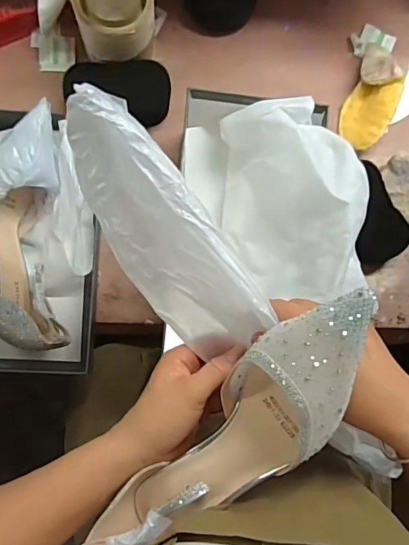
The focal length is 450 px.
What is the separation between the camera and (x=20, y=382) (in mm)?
1031

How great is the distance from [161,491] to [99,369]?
9.42 inches

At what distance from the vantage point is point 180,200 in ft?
1.016

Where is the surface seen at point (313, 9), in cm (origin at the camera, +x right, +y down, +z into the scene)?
(14.1, -33.3, 63.5)

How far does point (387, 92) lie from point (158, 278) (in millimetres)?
410

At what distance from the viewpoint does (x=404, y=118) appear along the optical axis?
617 millimetres

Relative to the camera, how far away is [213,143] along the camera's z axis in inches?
21.73

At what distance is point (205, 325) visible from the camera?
0.364 meters

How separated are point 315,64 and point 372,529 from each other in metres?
0.565

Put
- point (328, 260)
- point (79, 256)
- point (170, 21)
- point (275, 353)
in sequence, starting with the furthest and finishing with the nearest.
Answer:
1. point (170, 21)
2. point (79, 256)
3. point (328, 260)
4. point (275, 353)

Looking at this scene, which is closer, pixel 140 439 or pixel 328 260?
pixel 140 439

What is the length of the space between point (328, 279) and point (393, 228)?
0.167 metres

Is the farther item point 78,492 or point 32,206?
point 32,206

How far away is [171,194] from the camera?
310 mm

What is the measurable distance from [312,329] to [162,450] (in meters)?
0.159

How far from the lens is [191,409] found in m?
0.337

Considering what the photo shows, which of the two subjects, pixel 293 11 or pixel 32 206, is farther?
pixel 293 11

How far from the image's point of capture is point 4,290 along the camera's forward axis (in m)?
0.487

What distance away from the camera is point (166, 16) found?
0.626 meters

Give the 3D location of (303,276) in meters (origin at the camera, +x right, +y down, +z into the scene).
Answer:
(0.104, 0.007, 0.472)

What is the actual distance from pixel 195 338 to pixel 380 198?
0.333 metres

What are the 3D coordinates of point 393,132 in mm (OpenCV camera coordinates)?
(247, -177, 618)

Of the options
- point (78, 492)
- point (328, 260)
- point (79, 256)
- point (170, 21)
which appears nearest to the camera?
point (78, 492)
